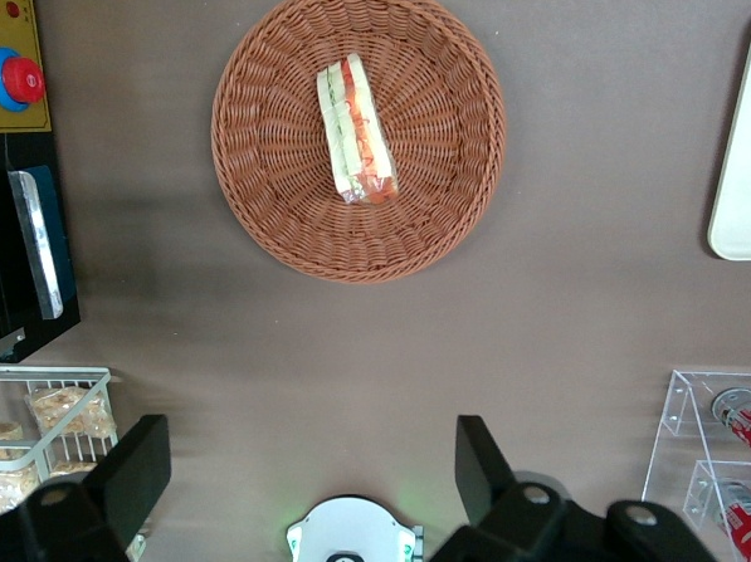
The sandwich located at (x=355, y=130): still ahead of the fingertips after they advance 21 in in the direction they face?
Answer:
No.
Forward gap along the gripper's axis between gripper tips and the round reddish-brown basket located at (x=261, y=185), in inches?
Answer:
15.6 in.
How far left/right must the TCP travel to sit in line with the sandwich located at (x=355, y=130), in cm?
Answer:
Right: 1.6 cm.
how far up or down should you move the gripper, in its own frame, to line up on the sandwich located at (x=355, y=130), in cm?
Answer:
Up: 12.7 cm.
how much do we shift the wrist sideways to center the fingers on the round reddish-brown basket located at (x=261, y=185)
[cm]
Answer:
Left: 8.8 cm.
